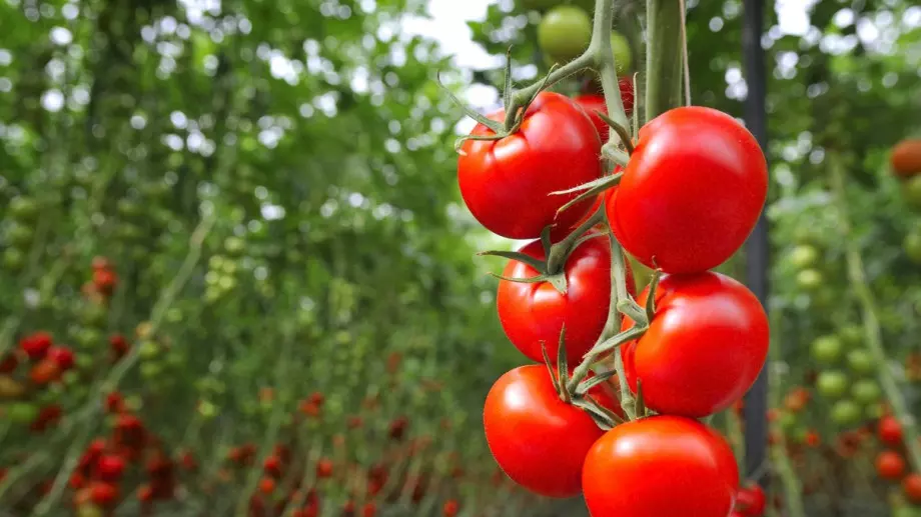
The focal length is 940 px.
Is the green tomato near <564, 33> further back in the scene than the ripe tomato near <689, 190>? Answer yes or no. yes
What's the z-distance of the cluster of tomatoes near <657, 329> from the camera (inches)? 15.7
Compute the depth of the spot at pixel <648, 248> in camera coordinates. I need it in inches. 15.5
